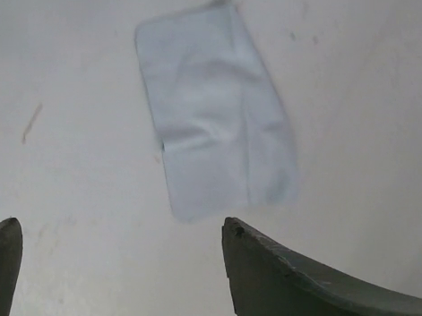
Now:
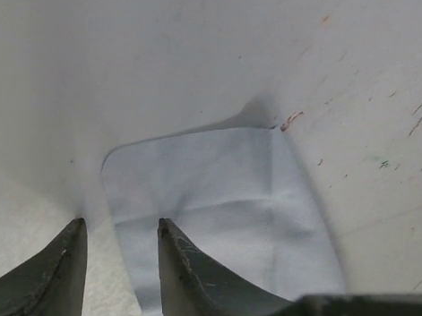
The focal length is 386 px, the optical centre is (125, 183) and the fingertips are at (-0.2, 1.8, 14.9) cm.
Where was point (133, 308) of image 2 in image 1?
[155, 148]
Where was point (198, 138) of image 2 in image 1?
[189, 17]
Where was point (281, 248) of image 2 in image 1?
[245, 91]
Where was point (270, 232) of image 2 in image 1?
[237, 80]
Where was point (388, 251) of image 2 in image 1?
[306, 94]
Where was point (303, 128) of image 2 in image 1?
[246, 11]
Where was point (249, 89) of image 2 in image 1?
out of view
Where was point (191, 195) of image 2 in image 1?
[188, 56]
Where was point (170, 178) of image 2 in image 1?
[175, 44]
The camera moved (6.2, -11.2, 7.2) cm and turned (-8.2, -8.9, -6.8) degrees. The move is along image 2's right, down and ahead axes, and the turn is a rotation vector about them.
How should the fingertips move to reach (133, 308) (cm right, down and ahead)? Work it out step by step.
In image 1: (155, 148)
Lens distortion: small
With the camera's turn undone = (155, 148) rotated by (8.2, 8.9, 6.8) degrees = (226, 97)
Shift in y = 97 - 308 = -211 px
Pixels from centre = 97 - 183 = -86 px
Depth = (focal length × move down - pixels from centre × move ahead) / shift = (386 × (-11.2) - (-86) × 7.2) / (-211) = (-4323.2 - (-619.2)) / (-211) = -3704 / (-211) = 17.6 cm
Right of the camera = (x - centre x) × depth / focal length = (133 - 125) × 17.6 / 386 = 0.4 cm
Down from the camera = (y - centre y) × depth / focal length = (308 - 183) × 17.6 / 386 = 5.7 cm
Offset = (right, down, depth) - fingertips = (0.4, 5.7, 17.6) - (-0.2, 1.8, 14.9) = (0.6, 3.9, 2.7) cm
Between the fingers? no
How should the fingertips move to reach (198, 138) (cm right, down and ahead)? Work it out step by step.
In image 1: (189, 17)
Lens distortion: small
With the camera's turn undone = (189, 17) rotated by (8.2, 8.9, 6.8) degrees = (286, -49)
Shift in y = -49 - 138 = -187 px
Pixels from centre = -49 - 183 = -232 px
Depth = (focal length × move down - pixels from centre × move ahead) / shift = (386 × (-11.2) - (-232) × 7.2) / (-187) = (-4323.2 - (-1670.4)) / (-187) = -2652.8 / (-187) = 14.2 cm
Right of the camera = (x - centre x) × depth / focal length = (198 - 125) × 14.2 / 386 = 2.7 cm
Down from the camera = (y - centre y) × depth / focal length = (138 - 183) × 14.2 / 386 = -1.7 cm
Offset = (right, down, depth) - fingertips = (2.7, -1.7, 14.2) - (-0.2, 1.8, 14.9) = (2.9, -3.5, -0.7) cm
Between the fingers? no
